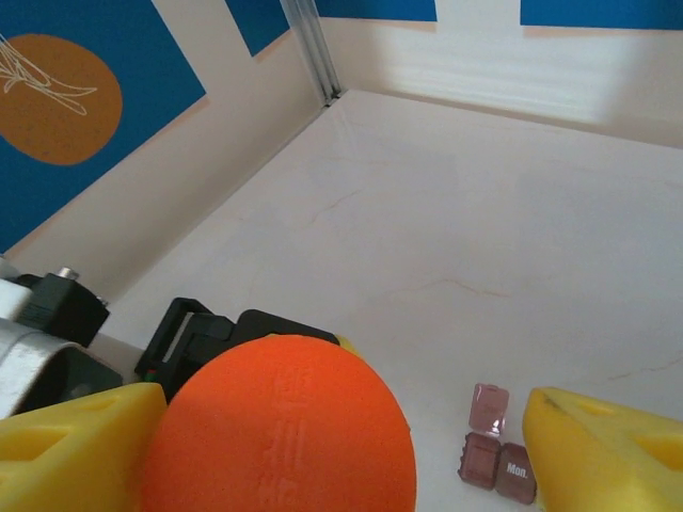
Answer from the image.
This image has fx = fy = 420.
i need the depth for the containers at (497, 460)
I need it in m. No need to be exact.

It's 0.33 m away.

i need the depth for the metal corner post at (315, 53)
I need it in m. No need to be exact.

It's 0.80 m away.

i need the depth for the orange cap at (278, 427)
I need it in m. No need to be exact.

It's 0.07 m away.

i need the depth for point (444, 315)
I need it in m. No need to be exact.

It's 0.45 m away.

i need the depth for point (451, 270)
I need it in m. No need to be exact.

It's 0.48 m away.

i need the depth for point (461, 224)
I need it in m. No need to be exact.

It's 0.52 m away.

